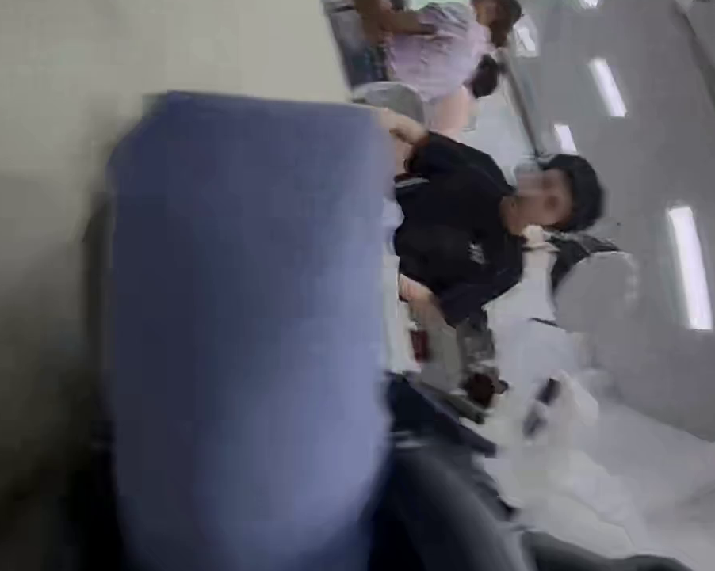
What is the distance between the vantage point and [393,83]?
54.20 inches

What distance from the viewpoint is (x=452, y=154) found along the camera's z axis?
51.16 inches

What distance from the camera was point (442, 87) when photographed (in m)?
1.596

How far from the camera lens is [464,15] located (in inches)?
54.84

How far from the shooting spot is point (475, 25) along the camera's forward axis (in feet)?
4.695

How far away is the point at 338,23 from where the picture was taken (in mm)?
1414
